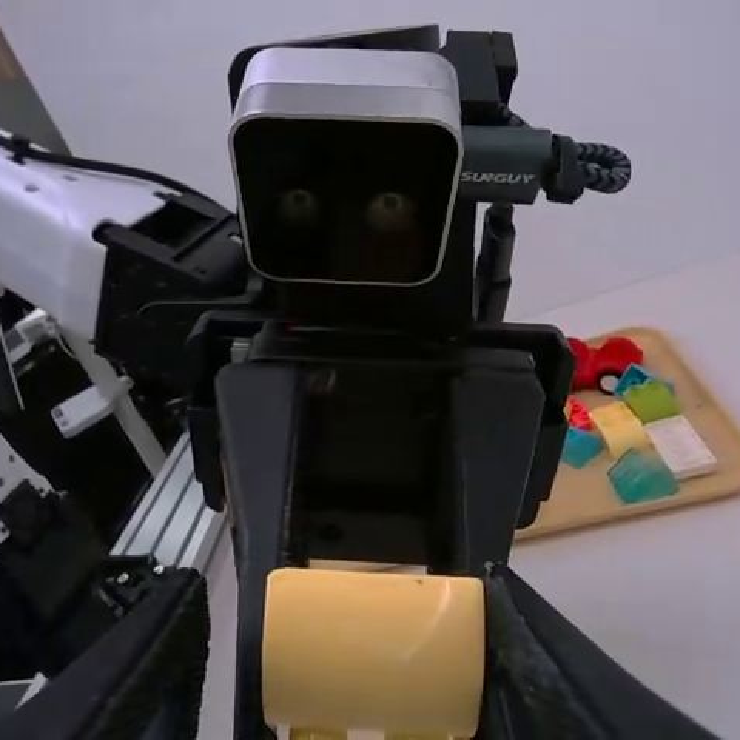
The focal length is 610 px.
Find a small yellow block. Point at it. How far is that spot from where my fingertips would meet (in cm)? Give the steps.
Where the fingertips would meet: at (340, 598), depth ≈ 9.5 cm
Small yellow block: at (620, 427), depth ≈ 50.7 cm
Forward = object depth - fingertip depth = 50.7 - 9.5 = 41.2 cm
Right of the fingertips ≈ 23.9 cm
Down from the fingertips ≈ 0.8 cm
Straight-line distance = √(forward² + right² + down²) = √(41.2² + 23.9² + 0.8²) = 47.6 cm
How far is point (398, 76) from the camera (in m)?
0.110
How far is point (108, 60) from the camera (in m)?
0.678
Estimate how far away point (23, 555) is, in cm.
38.7
